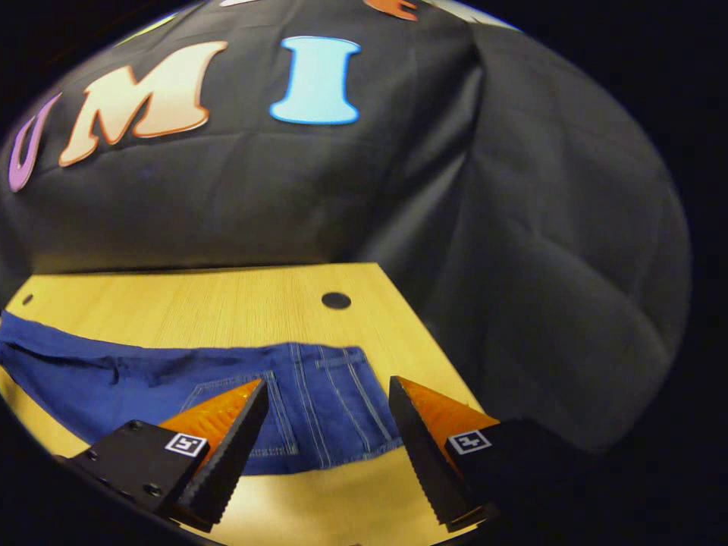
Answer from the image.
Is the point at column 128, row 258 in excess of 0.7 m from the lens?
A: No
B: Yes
A
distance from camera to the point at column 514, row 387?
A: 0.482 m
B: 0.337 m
A
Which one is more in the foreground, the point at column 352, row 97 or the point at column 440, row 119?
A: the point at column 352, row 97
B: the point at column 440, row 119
A
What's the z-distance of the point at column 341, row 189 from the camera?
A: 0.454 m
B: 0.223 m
A
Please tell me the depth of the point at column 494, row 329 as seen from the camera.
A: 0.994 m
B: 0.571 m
B
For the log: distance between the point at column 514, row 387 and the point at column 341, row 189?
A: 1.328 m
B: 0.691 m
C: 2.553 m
B
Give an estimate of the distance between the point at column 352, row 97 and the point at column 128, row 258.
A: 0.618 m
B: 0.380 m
A
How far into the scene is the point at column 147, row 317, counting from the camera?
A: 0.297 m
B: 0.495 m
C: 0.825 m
A
